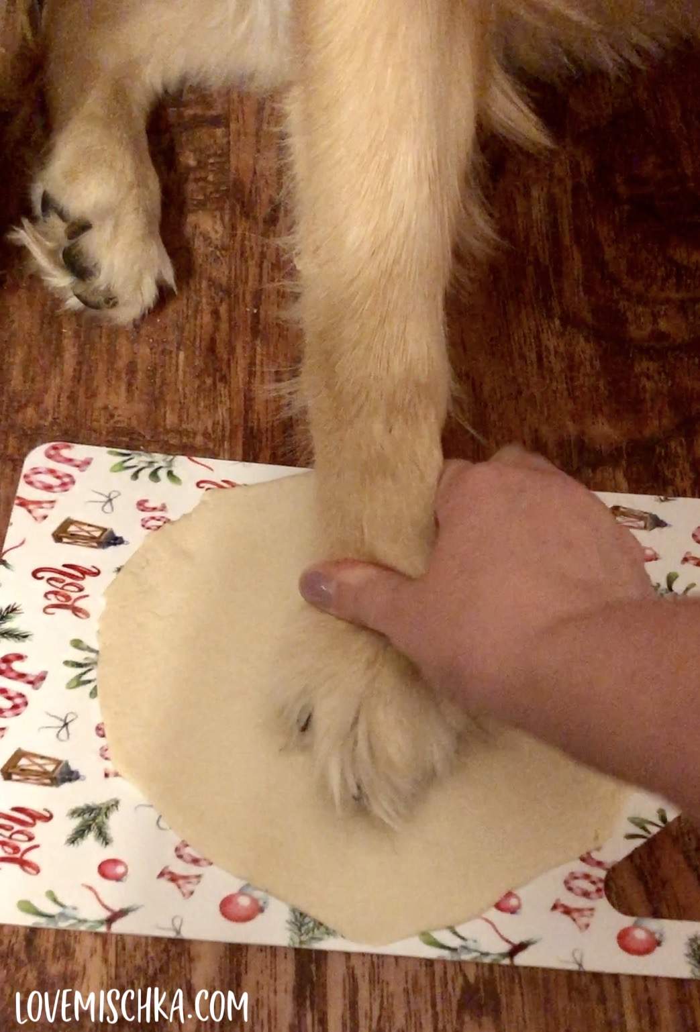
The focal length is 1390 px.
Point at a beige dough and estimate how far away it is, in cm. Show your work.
Location: (272, 788)
Opposite edges: (111, 585), (500, 895)
Size in pixels = √((500 − 111)² + (895 − 585)²) = 497 px
Actual size ≈ 22.0 cm
Distance = focal length × actual size ÷ size in pixels = 1390 × 22.0 ÷ 497 = 61.5 cm
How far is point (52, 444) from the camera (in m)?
0.666
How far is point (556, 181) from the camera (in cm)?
77.6
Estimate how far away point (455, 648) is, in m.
0.515
